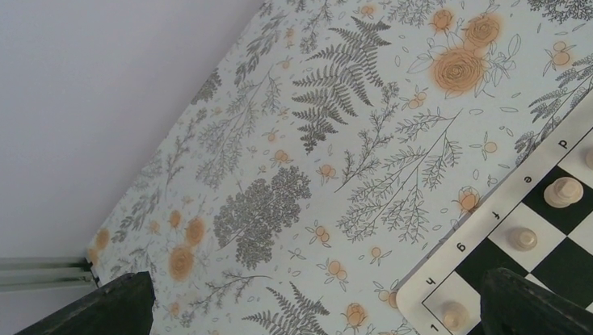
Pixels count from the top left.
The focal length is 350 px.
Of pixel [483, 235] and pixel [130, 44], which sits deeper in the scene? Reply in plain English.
Pixel [130, 44] lies farther out.
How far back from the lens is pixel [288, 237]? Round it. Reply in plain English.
Roughly 36 centimeters from the viewpoint.
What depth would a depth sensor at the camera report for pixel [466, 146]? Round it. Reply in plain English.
The depth is 29 centimeters.
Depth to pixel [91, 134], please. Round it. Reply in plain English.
Pixel [91, 134] sits about 42 centimeters away.
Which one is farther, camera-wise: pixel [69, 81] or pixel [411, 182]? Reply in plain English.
My answer is pixel [69, 81].
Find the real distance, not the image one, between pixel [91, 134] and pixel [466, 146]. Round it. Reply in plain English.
I get 41 centimeters.
